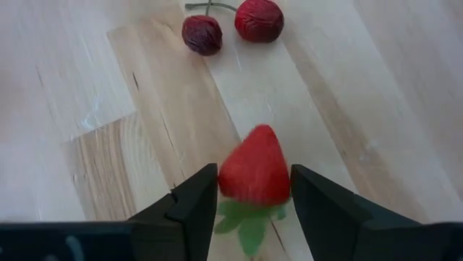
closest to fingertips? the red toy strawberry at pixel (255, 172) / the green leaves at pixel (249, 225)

the red toy strawberry

